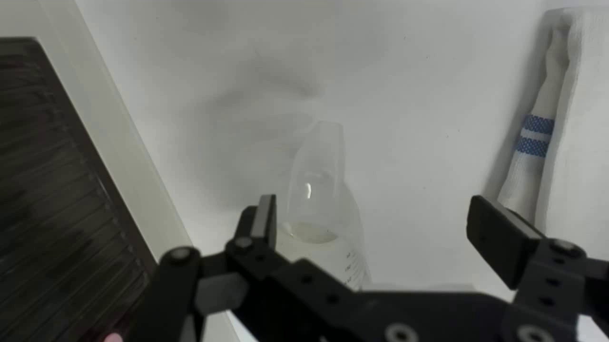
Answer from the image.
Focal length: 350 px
the spot at 509,43 to the folded white cloth at 580,142 dist ... 7.8 cm
the spot at 556,147 to the spot at 374,131 dist ... 11.1 cm
the spot at 562,50 to the spot at 497,178 dist ... 8.6 cm
the spot at 273,135 to the spot at 198,257 dist ... 15.7 cm
